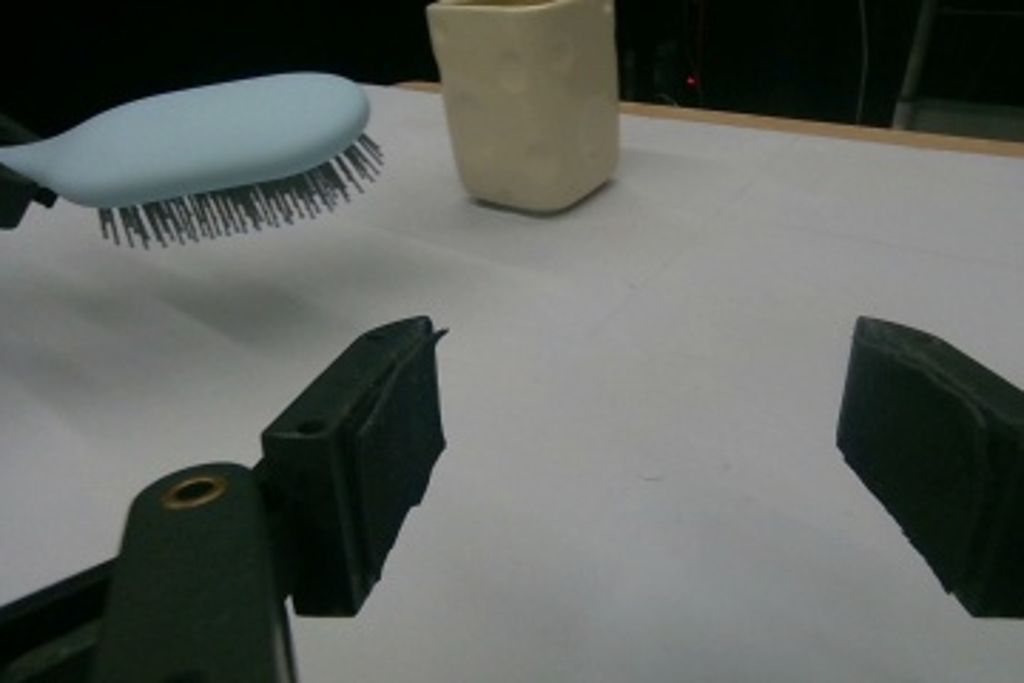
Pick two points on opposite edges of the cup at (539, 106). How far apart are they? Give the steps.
Physical size ≈ 9.6 cm
Edges: (445, 106), (618, 106)
Size in the image = 618 - 445 = 173 px
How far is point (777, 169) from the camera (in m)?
0.39
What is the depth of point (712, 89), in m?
1.66
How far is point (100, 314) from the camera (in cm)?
29.4
